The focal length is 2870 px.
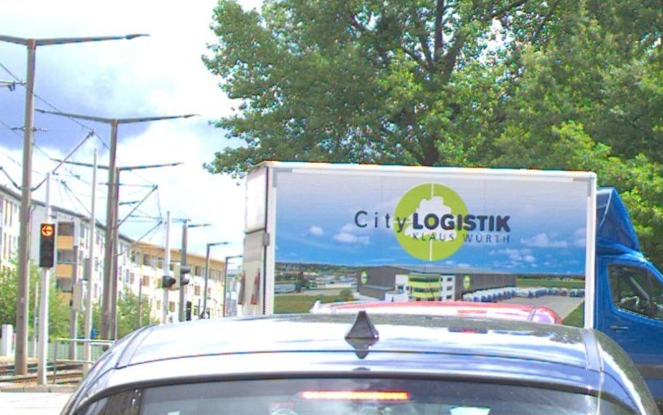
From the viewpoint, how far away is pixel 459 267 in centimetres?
3789

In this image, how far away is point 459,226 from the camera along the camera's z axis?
37880mm

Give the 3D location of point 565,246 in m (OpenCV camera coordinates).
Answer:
(3.11, 0.50, 38.06)

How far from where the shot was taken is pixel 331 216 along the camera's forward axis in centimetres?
3767

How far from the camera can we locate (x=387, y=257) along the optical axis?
37760 millimetres

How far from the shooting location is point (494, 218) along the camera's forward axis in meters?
38.0

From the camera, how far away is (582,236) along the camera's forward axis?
3807cm

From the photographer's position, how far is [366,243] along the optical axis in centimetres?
3772

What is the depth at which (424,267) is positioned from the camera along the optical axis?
37.8 meters

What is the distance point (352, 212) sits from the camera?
124 ft
